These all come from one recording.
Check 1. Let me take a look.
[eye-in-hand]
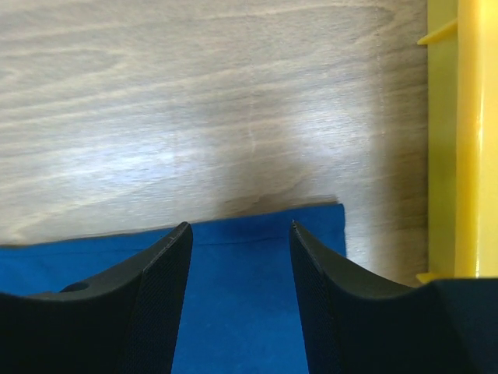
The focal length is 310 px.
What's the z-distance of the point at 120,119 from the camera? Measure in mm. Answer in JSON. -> {"value_mm": 178}
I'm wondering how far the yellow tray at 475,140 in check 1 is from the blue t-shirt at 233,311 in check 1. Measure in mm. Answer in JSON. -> {"value_mm": 156}
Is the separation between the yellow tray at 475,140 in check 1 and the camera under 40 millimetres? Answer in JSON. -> {"value": false}
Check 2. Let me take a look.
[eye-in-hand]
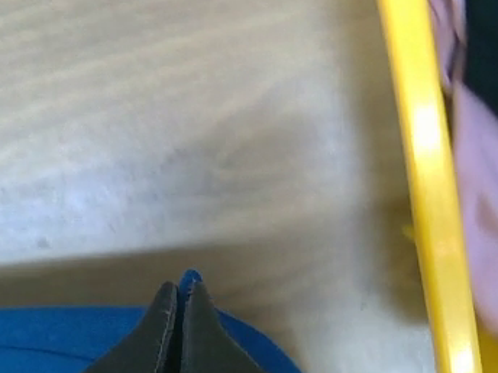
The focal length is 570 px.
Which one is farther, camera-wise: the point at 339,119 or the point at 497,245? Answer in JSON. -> {"value": "point at 339,119"}
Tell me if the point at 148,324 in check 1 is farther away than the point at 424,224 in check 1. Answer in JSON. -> {"value": false}
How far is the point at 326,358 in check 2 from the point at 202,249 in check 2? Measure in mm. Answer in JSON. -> {"value_mm": 70}
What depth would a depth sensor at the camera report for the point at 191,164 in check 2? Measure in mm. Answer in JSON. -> {"value_mm": 240}
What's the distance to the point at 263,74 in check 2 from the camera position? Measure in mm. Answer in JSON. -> {"value_mm": 237}
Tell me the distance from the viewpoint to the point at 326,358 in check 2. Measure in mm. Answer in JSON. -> {"value_mm": 240}
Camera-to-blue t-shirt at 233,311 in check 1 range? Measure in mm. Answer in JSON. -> {"value_mm": 193}
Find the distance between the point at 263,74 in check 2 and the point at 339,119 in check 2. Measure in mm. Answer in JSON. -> {"value_mm": 36}
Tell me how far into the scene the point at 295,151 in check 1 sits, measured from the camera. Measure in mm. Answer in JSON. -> {"value_mm": 175}
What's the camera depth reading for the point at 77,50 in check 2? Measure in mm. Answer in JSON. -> {"value_mm": 241}
